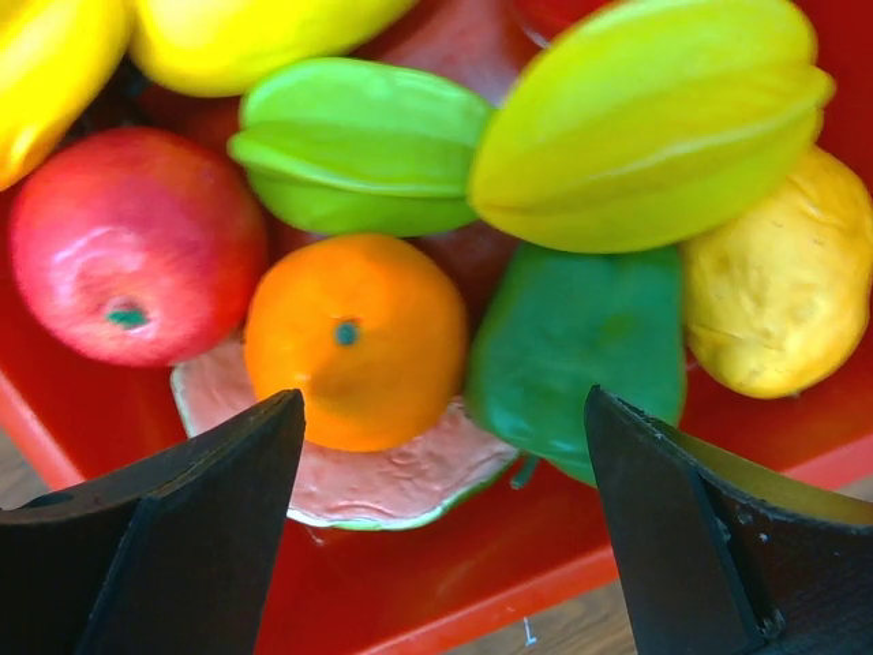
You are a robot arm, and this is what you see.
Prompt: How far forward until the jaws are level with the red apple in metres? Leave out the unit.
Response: 0.034

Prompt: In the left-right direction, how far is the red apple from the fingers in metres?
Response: left by 0.089

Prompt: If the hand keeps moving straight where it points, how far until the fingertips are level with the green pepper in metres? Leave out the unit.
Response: 0.018

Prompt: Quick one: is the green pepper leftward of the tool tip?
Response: no

